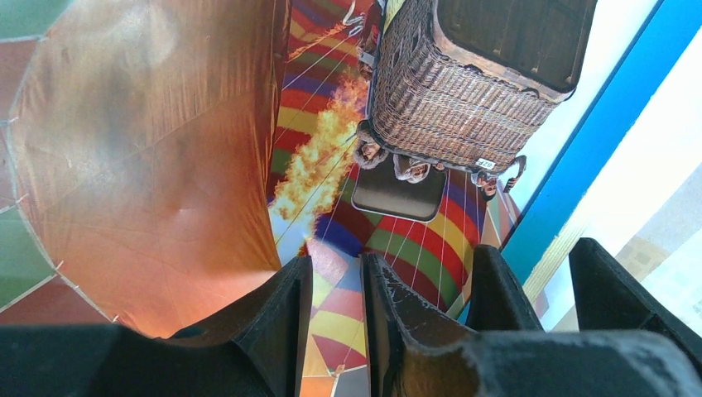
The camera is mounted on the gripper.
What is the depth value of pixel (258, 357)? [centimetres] 6.8 centimetres
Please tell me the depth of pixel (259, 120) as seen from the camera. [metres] 0.122 metres
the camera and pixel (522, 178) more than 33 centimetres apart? nope
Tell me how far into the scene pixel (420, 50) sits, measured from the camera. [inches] 5.0 inches
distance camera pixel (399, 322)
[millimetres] 77 millimetres
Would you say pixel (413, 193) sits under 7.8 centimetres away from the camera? nope
